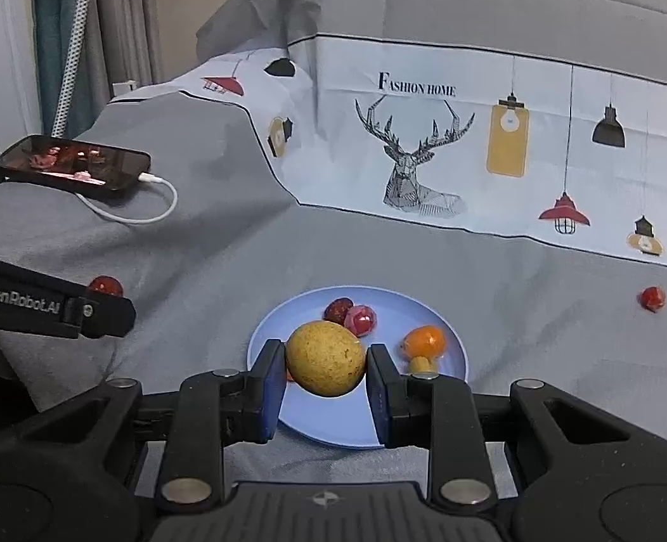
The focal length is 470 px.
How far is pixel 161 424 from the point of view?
90mm

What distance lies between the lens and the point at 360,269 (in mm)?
580

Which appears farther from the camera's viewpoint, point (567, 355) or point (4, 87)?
point (4, 87)

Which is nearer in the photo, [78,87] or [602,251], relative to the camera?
[602,251]

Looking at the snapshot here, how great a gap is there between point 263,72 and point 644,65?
0.644m

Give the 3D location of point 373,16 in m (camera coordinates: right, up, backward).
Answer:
(0.068, 0.425, -0.711)

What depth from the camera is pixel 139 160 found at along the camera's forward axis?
44.0 cm

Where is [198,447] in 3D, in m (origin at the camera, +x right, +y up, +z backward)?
(-0.022, -0.029, -0.071)

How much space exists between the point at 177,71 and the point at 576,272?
3.422ft

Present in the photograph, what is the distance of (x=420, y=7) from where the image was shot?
2.267 feet

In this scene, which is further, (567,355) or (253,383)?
(567,355)

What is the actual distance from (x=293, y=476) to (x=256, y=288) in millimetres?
242

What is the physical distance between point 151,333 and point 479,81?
0.610 meters

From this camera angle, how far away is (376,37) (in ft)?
2.363

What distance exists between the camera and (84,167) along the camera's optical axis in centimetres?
41.3

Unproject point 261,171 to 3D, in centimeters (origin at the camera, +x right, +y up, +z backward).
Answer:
(-10.0, 13.8, -64.4)

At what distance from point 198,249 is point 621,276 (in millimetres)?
546

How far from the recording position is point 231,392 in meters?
0.105

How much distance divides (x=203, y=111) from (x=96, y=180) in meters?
0.223

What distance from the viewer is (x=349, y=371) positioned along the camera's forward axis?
133 millimetres

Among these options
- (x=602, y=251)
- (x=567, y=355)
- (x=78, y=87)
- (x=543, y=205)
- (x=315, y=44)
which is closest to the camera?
(x=567, y=355)

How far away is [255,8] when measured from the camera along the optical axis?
83.0 centimetres

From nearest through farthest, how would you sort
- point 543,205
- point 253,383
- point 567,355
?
1. point 253,383
2. point 567,355
3. point 543,205
